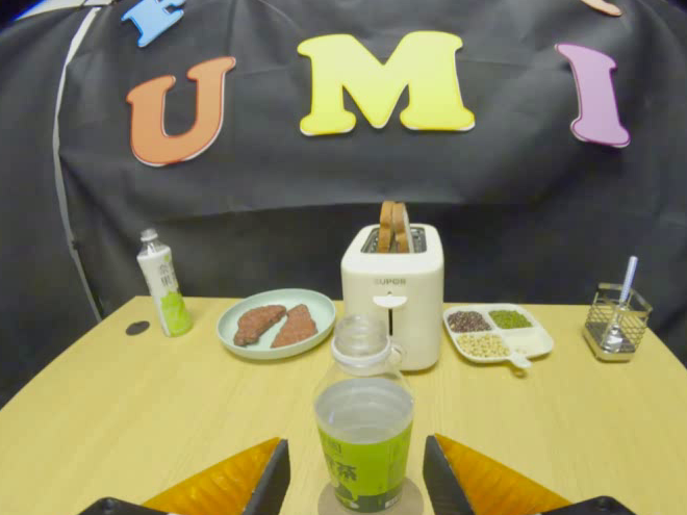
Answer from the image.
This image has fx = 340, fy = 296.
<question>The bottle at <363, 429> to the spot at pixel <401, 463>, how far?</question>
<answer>6.0cm</answer>
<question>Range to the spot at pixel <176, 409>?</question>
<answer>33.7cm</answer>
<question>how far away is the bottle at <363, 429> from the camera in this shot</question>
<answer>15.7cm</answer>
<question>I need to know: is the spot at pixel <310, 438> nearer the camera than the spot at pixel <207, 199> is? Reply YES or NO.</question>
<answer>YES</answer>
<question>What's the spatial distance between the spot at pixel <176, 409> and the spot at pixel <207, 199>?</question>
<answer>51.1cm</answer>
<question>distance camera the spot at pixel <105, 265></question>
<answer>77.5cm</answer>
